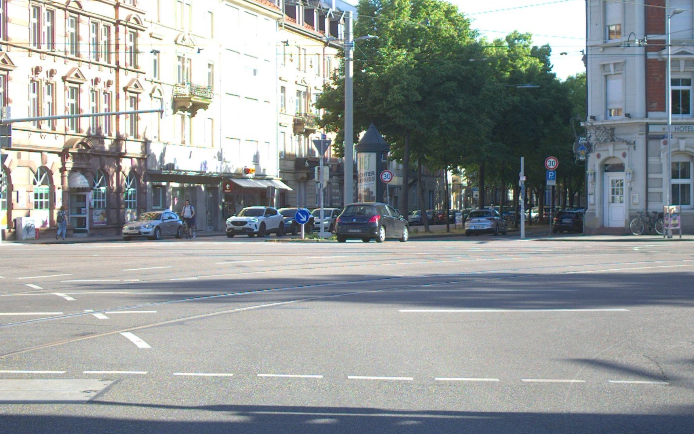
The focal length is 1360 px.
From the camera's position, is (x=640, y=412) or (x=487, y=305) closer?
(x=640, y=412)

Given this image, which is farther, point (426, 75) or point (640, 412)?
point (426, 75)

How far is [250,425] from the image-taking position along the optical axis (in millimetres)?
8699

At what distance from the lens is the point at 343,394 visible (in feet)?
33.5

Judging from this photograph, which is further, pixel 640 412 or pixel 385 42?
pixel 385 42

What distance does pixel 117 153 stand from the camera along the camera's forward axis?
72003 mm

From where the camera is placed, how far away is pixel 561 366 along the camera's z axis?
39.2 ft

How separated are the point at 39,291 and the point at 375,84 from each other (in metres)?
50.1

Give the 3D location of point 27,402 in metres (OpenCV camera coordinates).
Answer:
(-2.20, 1.27, 9.36)

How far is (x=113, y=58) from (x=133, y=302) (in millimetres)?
55370

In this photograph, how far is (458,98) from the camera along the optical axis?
226 feet

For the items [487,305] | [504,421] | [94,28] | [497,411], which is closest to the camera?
[504,421]

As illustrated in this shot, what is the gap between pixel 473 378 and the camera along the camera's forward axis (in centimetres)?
1105

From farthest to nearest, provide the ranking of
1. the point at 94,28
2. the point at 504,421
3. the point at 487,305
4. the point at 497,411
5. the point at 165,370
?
1. the point at 94,28
2. the point at 487,305
3. the point at 165,370
4. the point at 497,411
5. the point at 504,421

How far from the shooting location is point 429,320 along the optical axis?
15.8 meters

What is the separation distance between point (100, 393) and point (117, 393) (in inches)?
9.5

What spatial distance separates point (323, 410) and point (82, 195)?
61.8m

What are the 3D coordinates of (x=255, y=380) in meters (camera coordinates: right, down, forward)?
(-0.72, 1.28, 10.67)

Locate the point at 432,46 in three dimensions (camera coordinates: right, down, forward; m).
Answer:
(4.46, -8.81, 70.70)

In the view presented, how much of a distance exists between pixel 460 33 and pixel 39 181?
22061 millimetres

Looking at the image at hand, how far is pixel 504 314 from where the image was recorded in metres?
16.8

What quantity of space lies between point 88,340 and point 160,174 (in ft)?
211

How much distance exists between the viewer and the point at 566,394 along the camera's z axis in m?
10.2
